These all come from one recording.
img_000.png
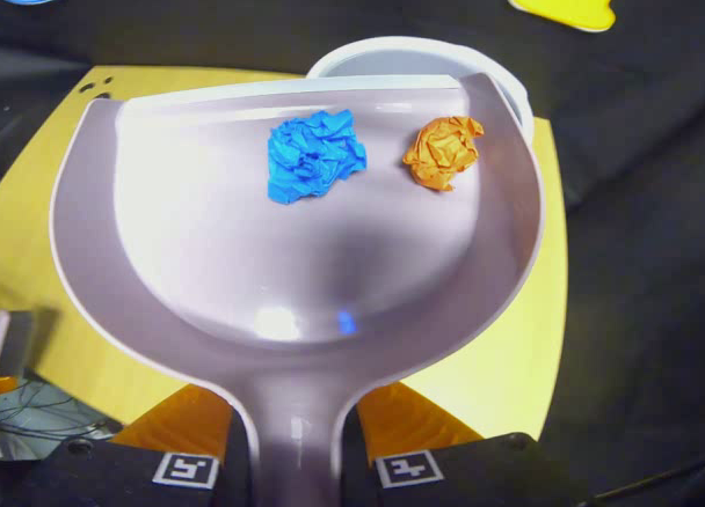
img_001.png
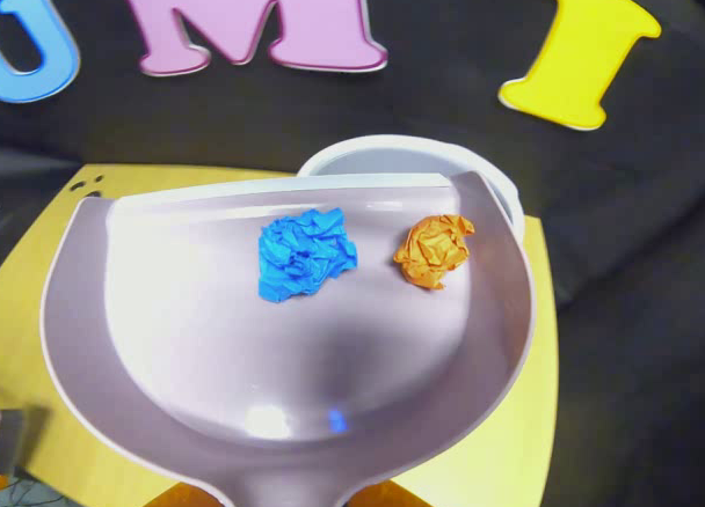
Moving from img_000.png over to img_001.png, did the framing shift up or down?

up

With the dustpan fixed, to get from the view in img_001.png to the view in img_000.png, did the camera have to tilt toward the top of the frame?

no

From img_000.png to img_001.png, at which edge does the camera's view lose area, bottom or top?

bottom

